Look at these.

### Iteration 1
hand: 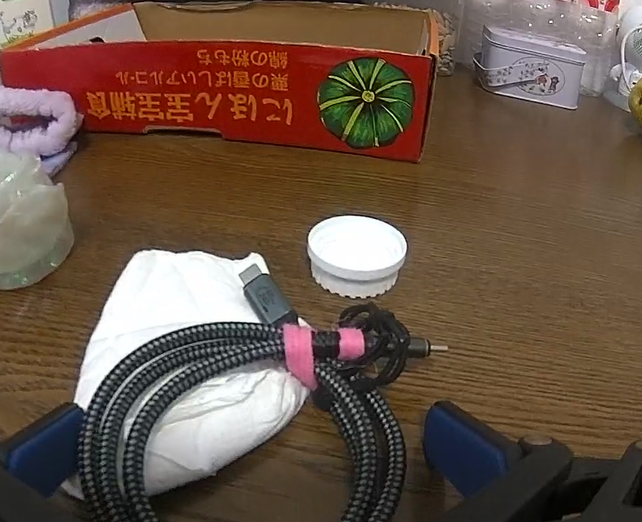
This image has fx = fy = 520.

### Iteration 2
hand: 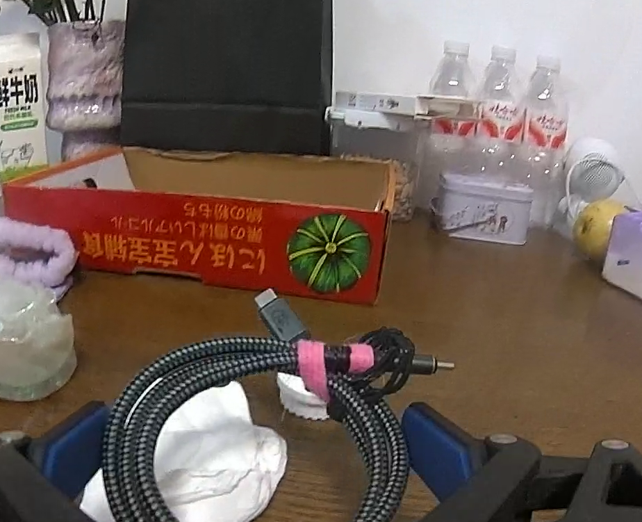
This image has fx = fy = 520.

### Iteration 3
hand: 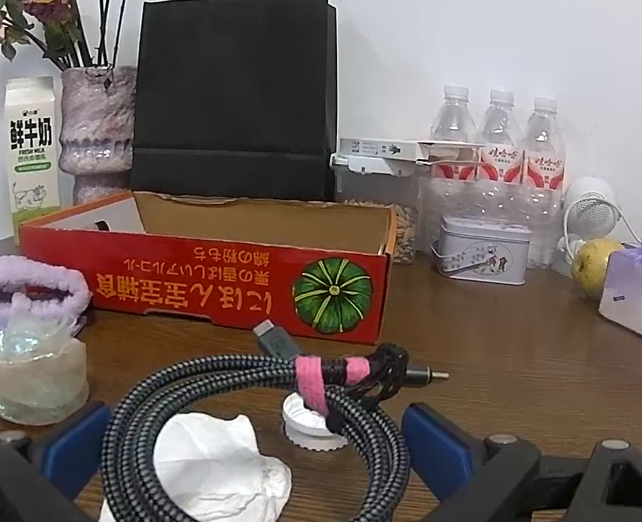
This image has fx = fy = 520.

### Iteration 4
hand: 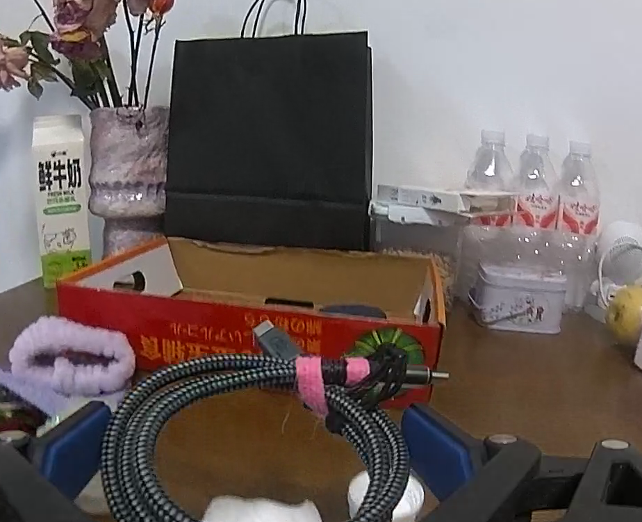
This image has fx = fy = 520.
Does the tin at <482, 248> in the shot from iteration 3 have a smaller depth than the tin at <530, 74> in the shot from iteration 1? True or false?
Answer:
false
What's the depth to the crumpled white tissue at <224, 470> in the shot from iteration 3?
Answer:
215 millimetres
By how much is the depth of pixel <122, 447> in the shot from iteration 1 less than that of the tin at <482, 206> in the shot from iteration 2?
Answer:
439 millimetres
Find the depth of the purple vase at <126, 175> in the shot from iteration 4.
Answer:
628 millimetres
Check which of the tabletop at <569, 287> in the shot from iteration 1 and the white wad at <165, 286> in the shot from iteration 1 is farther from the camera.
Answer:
the tabletop
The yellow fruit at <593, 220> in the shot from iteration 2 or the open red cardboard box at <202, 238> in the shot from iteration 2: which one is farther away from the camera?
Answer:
the yellow fruit
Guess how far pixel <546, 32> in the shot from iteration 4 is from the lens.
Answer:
615 millimetres
